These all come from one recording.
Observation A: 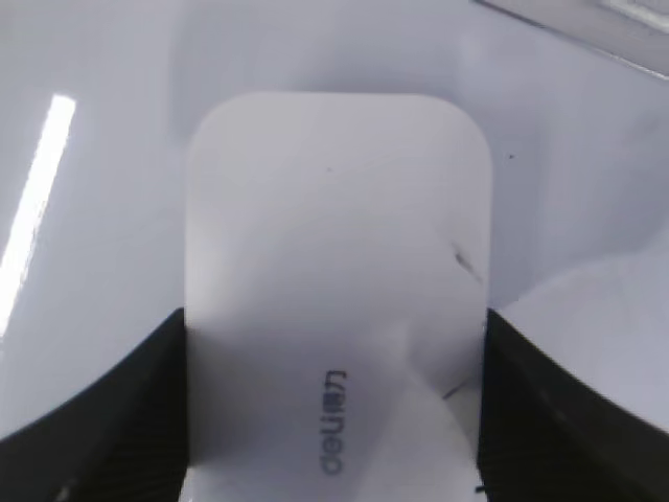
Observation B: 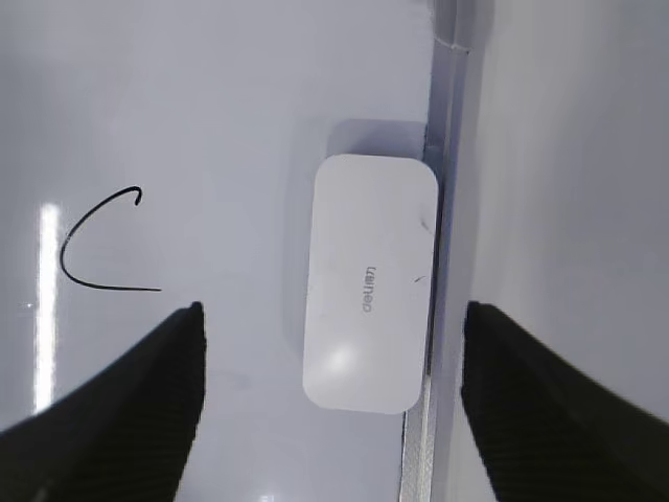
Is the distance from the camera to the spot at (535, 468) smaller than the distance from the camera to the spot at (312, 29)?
Yes.
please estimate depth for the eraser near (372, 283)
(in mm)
254 millimeters.
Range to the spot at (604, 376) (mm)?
297 millimeters.
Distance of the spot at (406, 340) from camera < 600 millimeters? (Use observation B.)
Yes.
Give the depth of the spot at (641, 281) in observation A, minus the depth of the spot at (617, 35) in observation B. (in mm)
-125 millimeters.
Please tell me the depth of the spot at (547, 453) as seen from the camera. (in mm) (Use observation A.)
79 millimeters.
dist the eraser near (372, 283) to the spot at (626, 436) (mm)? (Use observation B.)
186 millimeters.
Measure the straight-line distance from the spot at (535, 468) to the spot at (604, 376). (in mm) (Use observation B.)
249 millimeters.
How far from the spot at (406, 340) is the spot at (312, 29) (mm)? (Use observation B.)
169 millimeters.
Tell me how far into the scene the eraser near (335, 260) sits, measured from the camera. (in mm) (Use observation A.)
103 millimeters.
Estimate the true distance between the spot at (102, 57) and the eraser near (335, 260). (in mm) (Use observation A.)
89 millimeters.
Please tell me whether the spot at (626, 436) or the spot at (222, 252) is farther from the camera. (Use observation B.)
The spot at (222, 252).
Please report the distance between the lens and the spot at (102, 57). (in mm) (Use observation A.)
139 millimeters.
